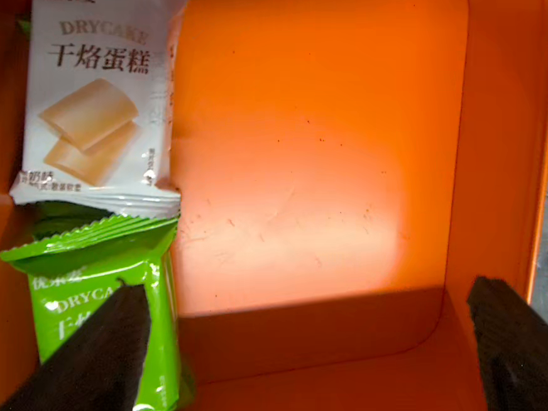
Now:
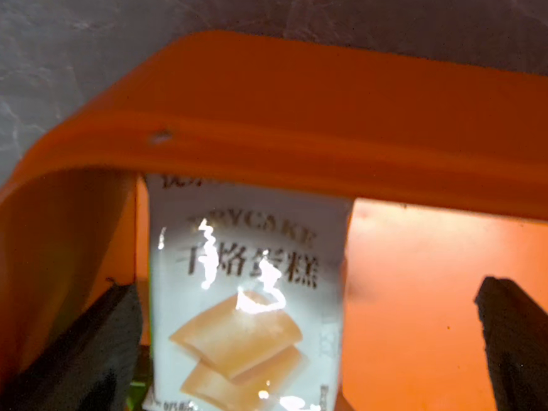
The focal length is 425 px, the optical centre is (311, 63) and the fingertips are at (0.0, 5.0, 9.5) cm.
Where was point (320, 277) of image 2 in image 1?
[150, 65]
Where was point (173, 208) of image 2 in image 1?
[50, 15]
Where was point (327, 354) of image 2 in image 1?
[154, 124]
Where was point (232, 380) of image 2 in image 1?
[85, 152]
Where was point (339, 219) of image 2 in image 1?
[165, 20]
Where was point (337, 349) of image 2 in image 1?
[162, 122]
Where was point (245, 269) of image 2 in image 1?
[99, 64]
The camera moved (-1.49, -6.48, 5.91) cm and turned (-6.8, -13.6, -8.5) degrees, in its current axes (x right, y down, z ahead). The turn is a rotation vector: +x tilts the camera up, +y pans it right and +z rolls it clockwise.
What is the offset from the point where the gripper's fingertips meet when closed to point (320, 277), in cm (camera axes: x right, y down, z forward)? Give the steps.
Match in image 1: (150, 65)
Lens distortion: small
Corrected for the turn = (150, 65) rotated by (6.8, 13.6, 8.5) degrees = (262, 0)
Shift in y = 0 - 277 = -277 px
Pixels from centre = 0 - 63 = -63 px
Depth = (focal length * move down - pixels from centre * move ahead) / shift = (425 * (-6.48) - (-63) * 5.91) / (-277) = (-2754 - (-372.33)) / (-277) = -2381.67 / (-277) = 8.6 cm
Right of the camera: about 0.2 cm
Down from the camera: about 4.1 cm
From the fingertips = (right, down, depth) - fingertips = (0.2, 4.1, 8.6) - (0.0, 5.0, 9.5) = (0.2, -0.9, -0.9) cm
Between the fingers? maybe
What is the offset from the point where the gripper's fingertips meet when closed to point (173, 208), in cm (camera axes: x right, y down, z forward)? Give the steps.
Match in image 1: (50, 15)
Lens distortion: small
Corrected for the turn = (50, 15) rotated by (6.8, 13.6, 8.5) degrees = (181, -58)
Shift in y = -58 - 208 = -266 px
Pixels from centre = -58 - 63 = -121 px
Depth = (focal length * move down - pixels from centre * move ahead) / shift = (425 * (-6.48) - (-121) * 5.91) / (-266) = (-2754 - (-715.11)) / (-266) = -2038.89 / (-266) = 7.7 cm
Right of the camera = (x - centre x) * depth / focal length = (173 - 311) * 7.7 / 425 = -2.5 cm
Down from the camera = (y - centre y) * depth / focal length = (208 - 63) * 7.7 / 425 = 2.6 cm
From the fingertips = (right, down, depth) - fingertips = (-2.5, 2.6, 7.7) - (0.0, 5.0, 9.5) = (-2.5, -2.4, -1.8) cm
Between the fingers? no
